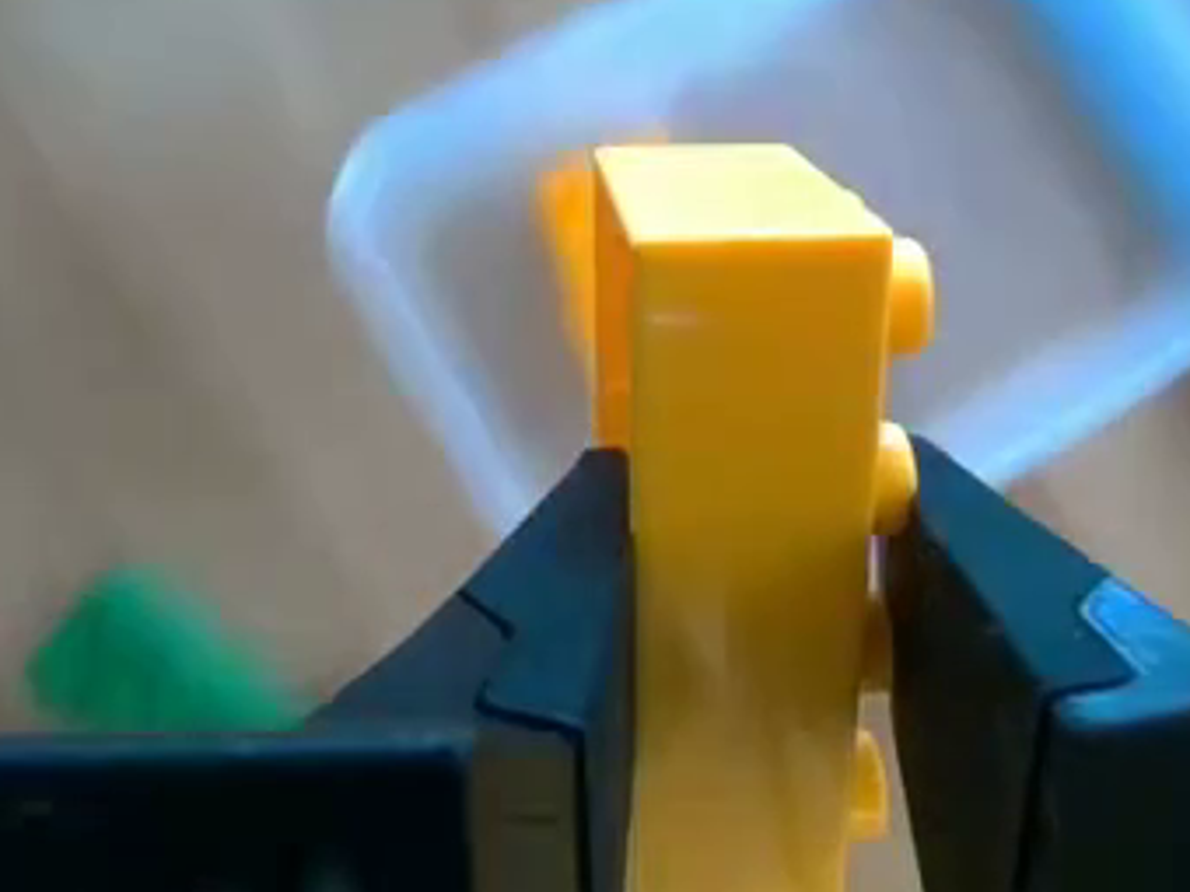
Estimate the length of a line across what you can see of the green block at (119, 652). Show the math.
True span ≈ 5.0 cm
Edge pixels: (36, 652), (253, 652)
Span in pixels = 253 − 36 = 217 px
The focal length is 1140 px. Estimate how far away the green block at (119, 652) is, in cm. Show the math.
Distance = focal length × true span ÷ span in pixels = 1140 × 5.0 ÷ 217 = 26.3 cm
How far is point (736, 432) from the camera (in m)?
0.085
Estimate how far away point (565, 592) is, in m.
0.075
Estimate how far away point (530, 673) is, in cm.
6.5
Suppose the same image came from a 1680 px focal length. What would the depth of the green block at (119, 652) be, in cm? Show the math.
Distance = focal length × true span ÷ span in pixels = 1680 × 5.0 ÷ 217 = 38.7 cm
